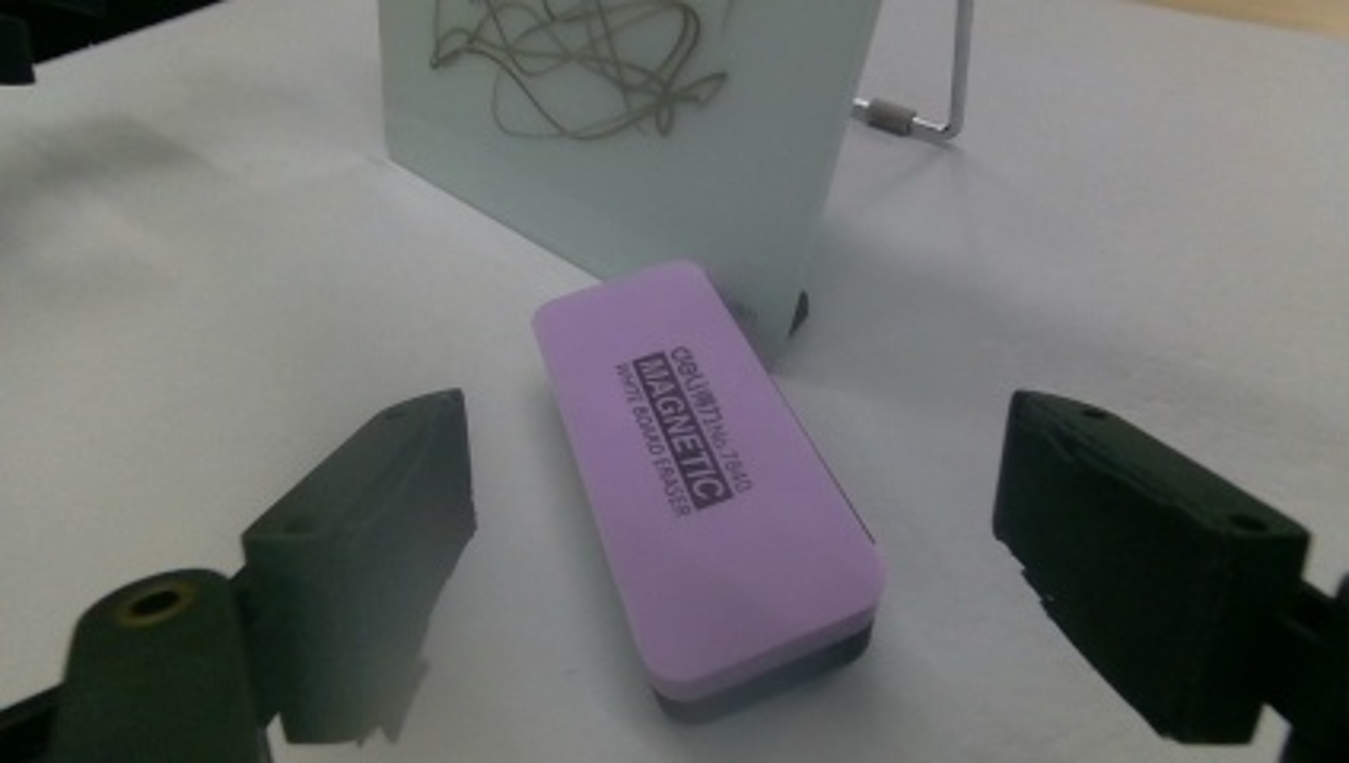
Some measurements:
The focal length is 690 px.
| 3D dist the purple rectangular magnetic whiteboard eraser near (746, 567) to the scribble near (545, 42) | 0.175 m |
| the purple rectangular magnetic whiteboard eraser width estimate | 0.049 m |
| distance camera to the scribble | 0.218 m |
| est. length of the purple rectangular magnetic whiteboard eraser | 0.109 m |
